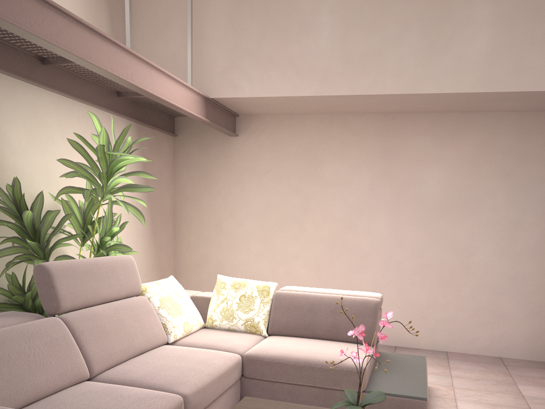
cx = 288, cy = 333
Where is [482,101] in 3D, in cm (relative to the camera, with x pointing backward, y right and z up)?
(-398, 160, 191)

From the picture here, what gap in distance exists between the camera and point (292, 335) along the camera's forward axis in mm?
3490

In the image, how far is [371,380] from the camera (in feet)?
10.1

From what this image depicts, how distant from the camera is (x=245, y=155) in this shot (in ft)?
16.3

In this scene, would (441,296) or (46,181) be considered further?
(441,296)

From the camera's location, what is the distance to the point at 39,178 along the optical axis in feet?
11.2

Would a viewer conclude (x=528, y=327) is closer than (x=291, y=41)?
No

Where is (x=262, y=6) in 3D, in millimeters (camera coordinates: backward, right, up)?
(-4000, -217, 2708)

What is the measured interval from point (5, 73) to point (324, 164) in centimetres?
277

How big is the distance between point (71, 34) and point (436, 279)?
11.6 feet

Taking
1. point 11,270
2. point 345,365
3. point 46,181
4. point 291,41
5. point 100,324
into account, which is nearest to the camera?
point 100,324

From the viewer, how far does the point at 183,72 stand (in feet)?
14.1

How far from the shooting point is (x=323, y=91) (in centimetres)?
402

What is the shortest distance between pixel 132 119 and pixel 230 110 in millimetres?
935

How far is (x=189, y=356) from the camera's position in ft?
9.39

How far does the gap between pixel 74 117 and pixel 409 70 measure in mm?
2635

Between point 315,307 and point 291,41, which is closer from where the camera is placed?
point 315,307

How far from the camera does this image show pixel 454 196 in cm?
454

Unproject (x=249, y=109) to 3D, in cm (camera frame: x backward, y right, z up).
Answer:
(-467, -38, 216)

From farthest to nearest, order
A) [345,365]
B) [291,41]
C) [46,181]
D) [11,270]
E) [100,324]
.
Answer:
[291,41] > [46,181] > [11,270] > [345,365] > [100,324]

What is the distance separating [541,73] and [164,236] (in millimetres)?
3688

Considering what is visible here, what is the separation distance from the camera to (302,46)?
398cm

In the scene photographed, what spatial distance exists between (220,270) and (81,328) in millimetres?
2945
